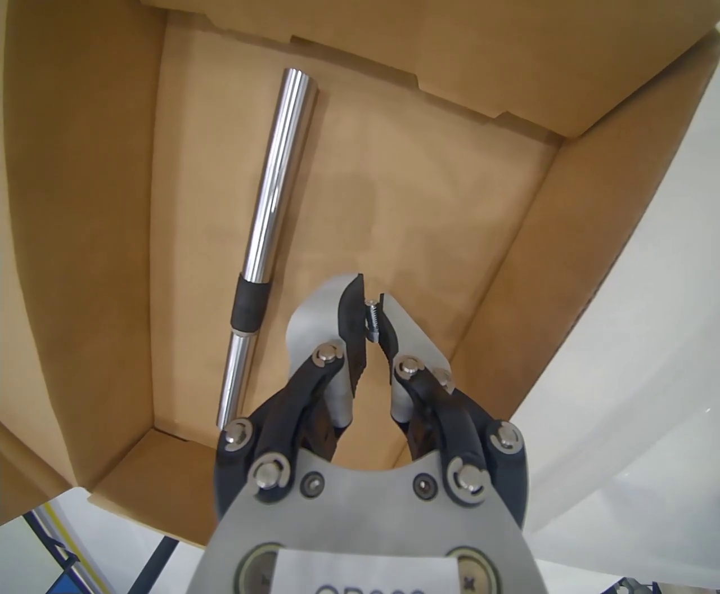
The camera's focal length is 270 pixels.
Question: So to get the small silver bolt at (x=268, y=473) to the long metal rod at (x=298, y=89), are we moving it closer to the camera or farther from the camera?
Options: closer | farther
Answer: farther

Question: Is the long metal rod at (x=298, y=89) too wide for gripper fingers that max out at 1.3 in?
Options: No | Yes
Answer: No

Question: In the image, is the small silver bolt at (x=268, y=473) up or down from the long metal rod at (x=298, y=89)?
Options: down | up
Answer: down

